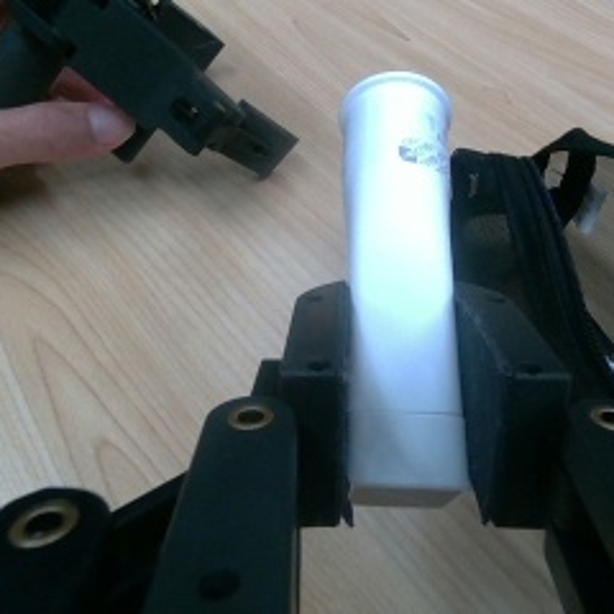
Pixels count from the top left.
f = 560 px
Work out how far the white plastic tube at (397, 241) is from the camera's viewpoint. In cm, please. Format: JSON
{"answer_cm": 11.4}
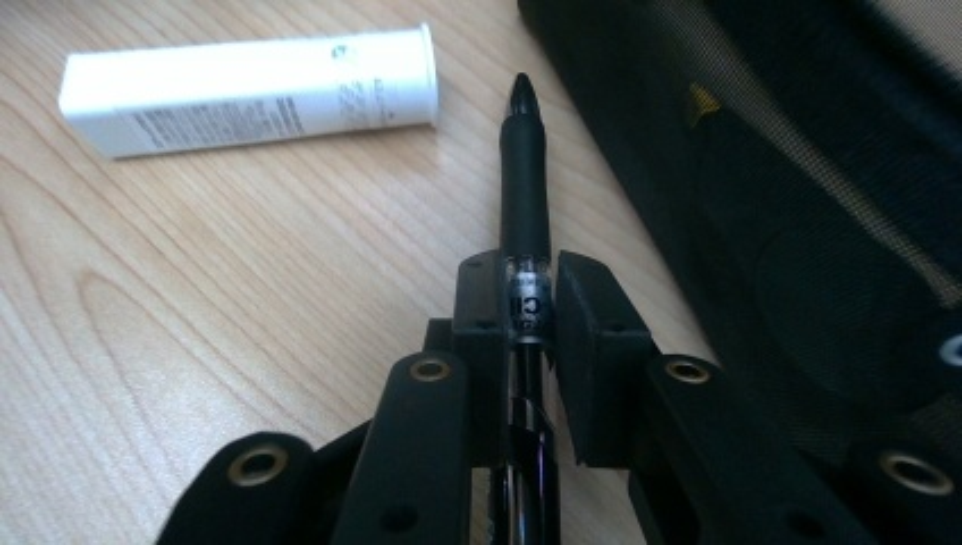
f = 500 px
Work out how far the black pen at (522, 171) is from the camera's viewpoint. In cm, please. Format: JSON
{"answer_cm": 11.3}
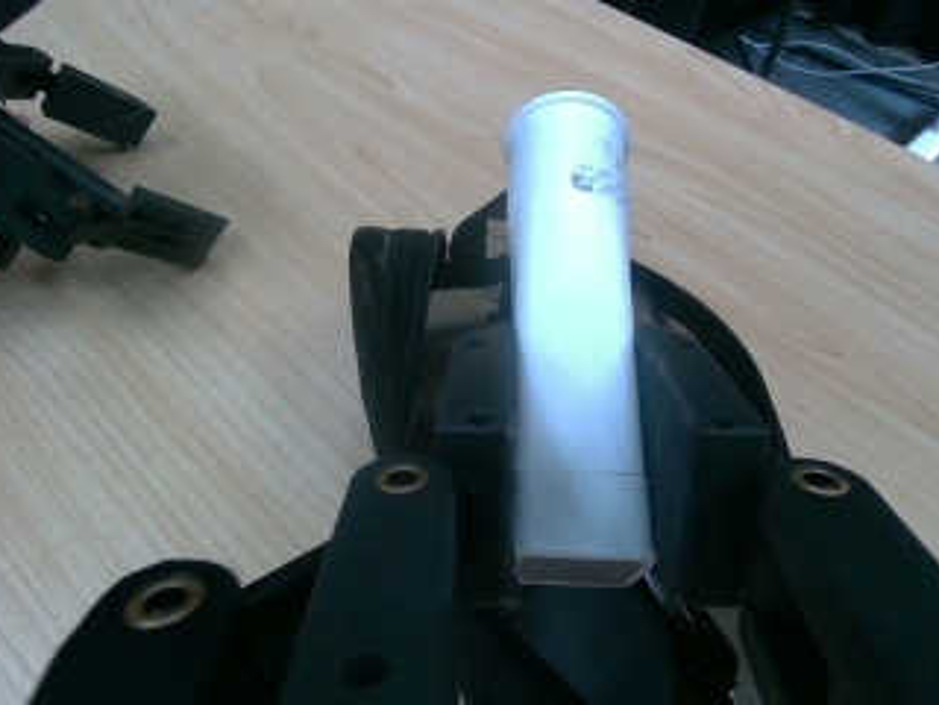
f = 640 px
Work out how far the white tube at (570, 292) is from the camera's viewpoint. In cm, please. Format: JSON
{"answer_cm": 11.2}
